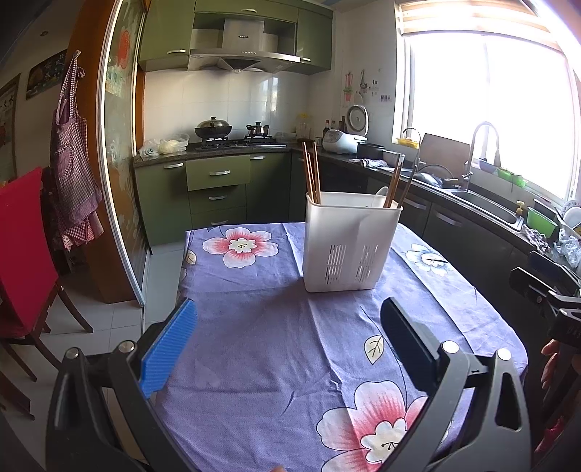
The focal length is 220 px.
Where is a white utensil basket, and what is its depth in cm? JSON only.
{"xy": [349, 231], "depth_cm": 31.4}
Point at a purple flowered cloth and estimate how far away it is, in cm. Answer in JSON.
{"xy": [293, 377], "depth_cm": 23.2}
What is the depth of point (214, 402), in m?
0.191
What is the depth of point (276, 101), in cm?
204.8
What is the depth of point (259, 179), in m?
1.778
